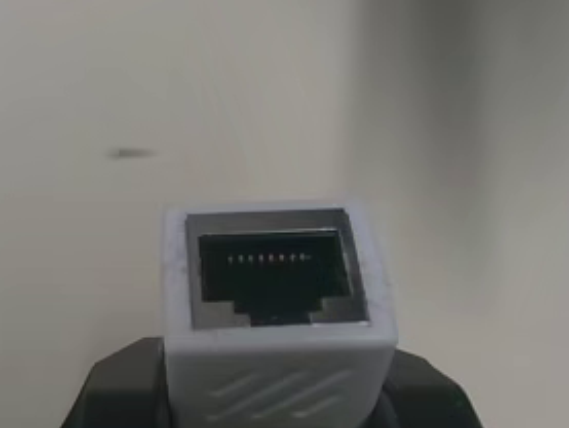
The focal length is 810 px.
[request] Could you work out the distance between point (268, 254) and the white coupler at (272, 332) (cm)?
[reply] 0.8 centimeters
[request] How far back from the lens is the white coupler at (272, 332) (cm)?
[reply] 7.4 centimeters
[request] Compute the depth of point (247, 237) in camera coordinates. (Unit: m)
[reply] 0.079 meters
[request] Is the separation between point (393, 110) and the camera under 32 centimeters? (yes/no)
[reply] yes
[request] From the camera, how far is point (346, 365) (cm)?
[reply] 7.5 centimeters
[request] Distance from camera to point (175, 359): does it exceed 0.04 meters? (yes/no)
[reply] yes
